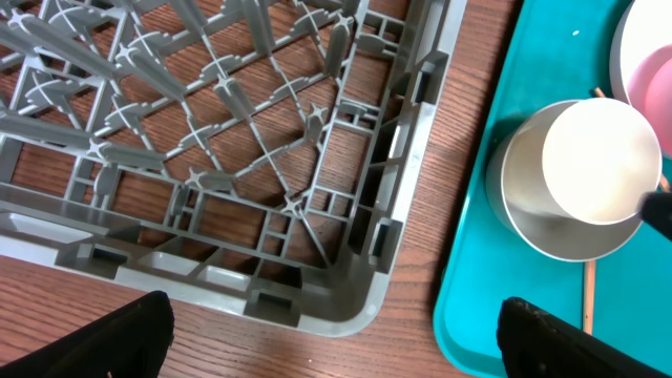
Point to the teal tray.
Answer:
[494, 305]

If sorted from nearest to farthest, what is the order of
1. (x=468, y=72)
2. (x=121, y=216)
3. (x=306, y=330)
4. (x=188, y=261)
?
(x=306, y=330) < (x=188, y=261) < (x=121, y=216) < (x=468, y=72)

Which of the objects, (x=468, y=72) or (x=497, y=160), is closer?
(x=497, y=160)

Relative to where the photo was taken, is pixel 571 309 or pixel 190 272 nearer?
pixel 190 272

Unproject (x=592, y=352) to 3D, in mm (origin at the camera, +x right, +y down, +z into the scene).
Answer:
(48, 31, 64)

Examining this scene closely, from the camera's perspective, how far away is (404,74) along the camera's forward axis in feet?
0.769

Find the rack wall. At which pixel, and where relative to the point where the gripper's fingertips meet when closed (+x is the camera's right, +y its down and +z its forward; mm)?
(389, 210), offset (29, -23, 90)

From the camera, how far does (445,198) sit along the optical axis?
0.290 m

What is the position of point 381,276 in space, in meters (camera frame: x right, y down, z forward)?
(0.024, 0.046, 0.181)

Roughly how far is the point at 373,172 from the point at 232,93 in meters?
0.118

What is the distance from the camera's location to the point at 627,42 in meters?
0.282

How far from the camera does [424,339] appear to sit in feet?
0.953

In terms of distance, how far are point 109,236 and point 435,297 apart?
246 millimetres

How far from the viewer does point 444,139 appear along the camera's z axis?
28.9 cm

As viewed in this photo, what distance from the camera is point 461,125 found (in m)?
0.291

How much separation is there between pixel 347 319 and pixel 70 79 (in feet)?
0.824

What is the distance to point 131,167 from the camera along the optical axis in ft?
0.814

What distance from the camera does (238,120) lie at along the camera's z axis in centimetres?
25.9

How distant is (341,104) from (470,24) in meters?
0.139
